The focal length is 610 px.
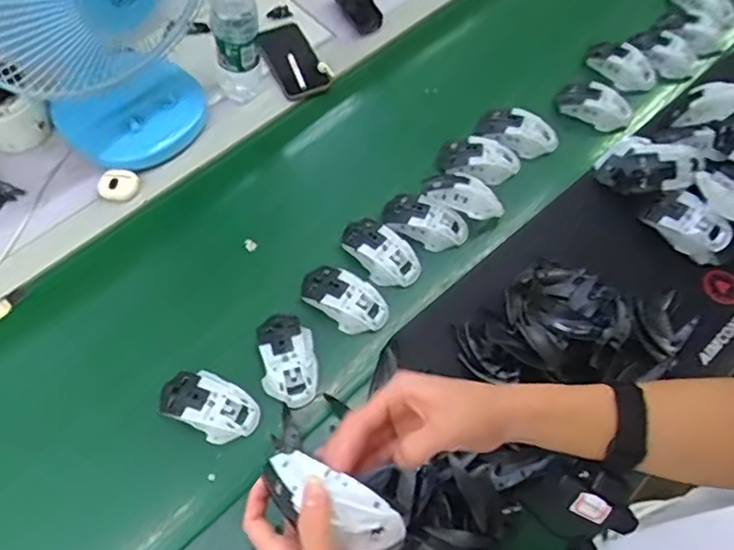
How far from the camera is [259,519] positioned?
475 mm

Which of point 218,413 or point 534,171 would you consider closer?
point 218,413

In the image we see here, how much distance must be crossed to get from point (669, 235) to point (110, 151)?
79.2 centimetres

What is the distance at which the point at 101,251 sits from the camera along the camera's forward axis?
0.824 metres

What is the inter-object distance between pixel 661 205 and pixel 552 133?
199 millimetres

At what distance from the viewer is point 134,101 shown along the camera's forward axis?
851mm

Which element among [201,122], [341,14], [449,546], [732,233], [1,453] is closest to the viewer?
[449,546]

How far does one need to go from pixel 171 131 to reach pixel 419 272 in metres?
0.419

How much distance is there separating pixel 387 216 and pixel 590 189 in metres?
0.313

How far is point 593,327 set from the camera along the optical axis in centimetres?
74.3

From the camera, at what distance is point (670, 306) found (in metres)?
0.798

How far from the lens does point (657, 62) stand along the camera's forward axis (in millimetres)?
1098

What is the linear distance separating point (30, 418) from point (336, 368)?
0.367 meters

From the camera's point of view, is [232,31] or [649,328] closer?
[649,328]

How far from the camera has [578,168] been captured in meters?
1.092

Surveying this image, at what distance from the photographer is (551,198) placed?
3.120ft

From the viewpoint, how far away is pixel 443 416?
433mm

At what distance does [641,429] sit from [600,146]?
694 mm

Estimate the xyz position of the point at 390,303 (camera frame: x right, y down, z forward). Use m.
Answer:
(0.031, 0.038, 0.794)

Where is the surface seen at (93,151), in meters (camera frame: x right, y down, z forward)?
(-0.393, -0.178, 0.875)

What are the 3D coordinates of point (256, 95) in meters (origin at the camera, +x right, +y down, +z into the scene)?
(-0.171, -0.279, 0.947)

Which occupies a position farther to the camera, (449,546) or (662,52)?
(662,52)

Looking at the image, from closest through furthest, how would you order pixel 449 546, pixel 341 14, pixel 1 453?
pixel 449 546
pixel 1 453
pixel 341 14
